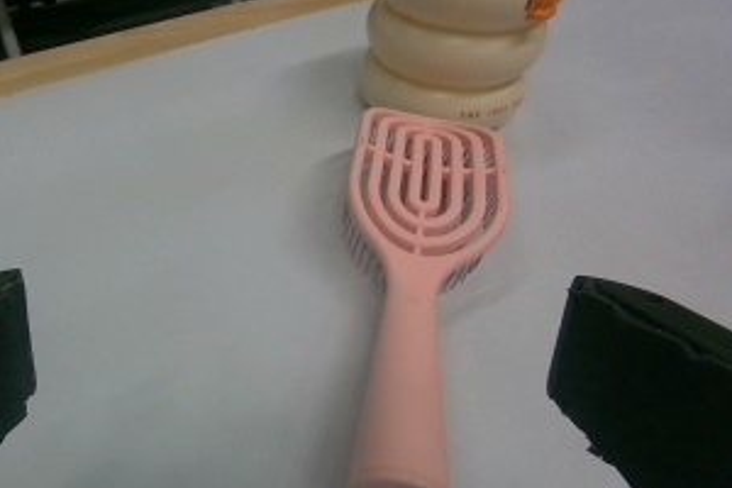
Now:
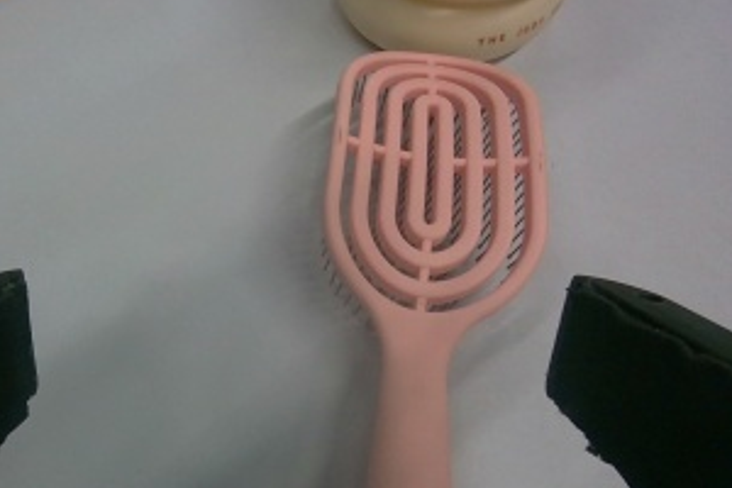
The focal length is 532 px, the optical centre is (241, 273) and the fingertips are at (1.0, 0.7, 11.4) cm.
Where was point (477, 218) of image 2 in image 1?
[458, 200]
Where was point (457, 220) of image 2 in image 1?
[444, 201]
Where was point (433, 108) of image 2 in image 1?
[427, 141]
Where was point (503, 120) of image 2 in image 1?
[478, 150]
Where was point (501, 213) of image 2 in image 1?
[476, 198]
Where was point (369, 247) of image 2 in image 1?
[380, 210]
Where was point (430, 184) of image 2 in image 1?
[425, 178]
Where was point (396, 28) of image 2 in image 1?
[401, 103]
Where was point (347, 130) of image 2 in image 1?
[366, 141]
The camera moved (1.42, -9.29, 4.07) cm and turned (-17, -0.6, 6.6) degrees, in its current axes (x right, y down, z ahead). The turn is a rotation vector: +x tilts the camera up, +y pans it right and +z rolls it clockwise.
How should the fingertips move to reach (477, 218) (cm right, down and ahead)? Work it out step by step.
Match in image 1: (458, 200)
Lens distortion: small
Corrected for the turn = (458, 200) rotated by (17, 0.6, -6.6) degrees = (466, -2)
Disparity in y = -2 - 218 = -220 px
Pixels from centre = -2 - 273 = -275 px
Depth = (focal length * move down - pixels from centre * move ahead) / disparity = (532 * (-9.29) - (-275) * 4.07) / (-220) = (-4942.28 - (-1119.25)) / (-220) = -3823.03 / (-220) = 17.4 cm
Right of the camera = (x - centre x) * depth / focal length = (477 - 241) * 17.4 / 532 = 7.7 cm
Down from the camera = (y - centre y) * depth / focal length = (218 - 273) * 17.4 / 532 = -1.8 cm
From the fingertips = (right, down, depth) - fingertips = (7.7, -1.8, 17.4) - (1.0, 0.7, 11.4) = (6.7, -2.5, 6.0) cm
Between the fingers? no
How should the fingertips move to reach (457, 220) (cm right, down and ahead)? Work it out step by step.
Match in image 1: (444, 201)
Lens distortion: small
Corrected for the turn = (444, 201) rotated by (17, 0.6, -6.6) degrees = (450, 1)
Disparity in y = 1 - 220 = -219 px
Pixels from centre = 1 - 273 = -272 px
Depth = (focal length * move down - pixels from centre * move ahead) / disparity = (532 * (-9.29) - (-272) * 4.07) / (-219) = (-4942.28 - (-1107.04)) / (-219) = -3835.24 / (-219) = 17.5 cm
Right of the camera = (x - centre x) * depth / focal length = (457 - 241) * 17.5 / 532 = 7.1 cm
Down from the camera = (y - centre y) * depth / focal length = (220 - 273) * 17.5 / 532 = -1.7 cm
From the fingertips = (right, down, depth) - fingertips = (7.1, -1.7, 17.5) - (1.0, 0.7, 11.4) = (6.1, -2.4, 6.1) cm
Between the fingers? no
